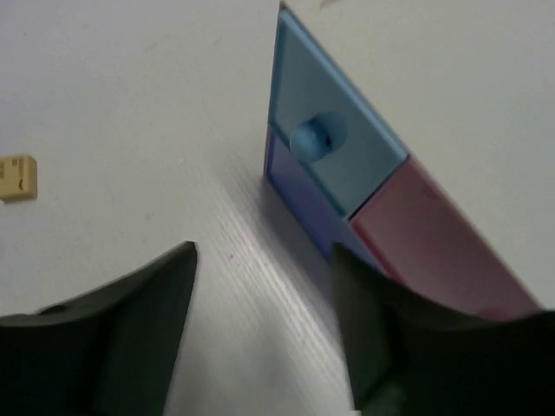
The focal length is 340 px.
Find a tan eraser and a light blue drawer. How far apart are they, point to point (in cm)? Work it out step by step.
Tan eraser: at (18, 169), depth ~ 24.9 cm
Light blue drawer: at (361, 152), depth ~ 12.9 cm
Offset across the image ~ 22.4 cm
Depth offset = 24.9 - 12.9 = 12.0 cm
Straight-line distance = sqrt(offset across the image**2 + depth offset**2) = sqrt(22.4**2 + 12.0**2) = 25.4 cm
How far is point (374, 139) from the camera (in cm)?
11.9
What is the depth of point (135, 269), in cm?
24.5
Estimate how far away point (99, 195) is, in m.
0.260
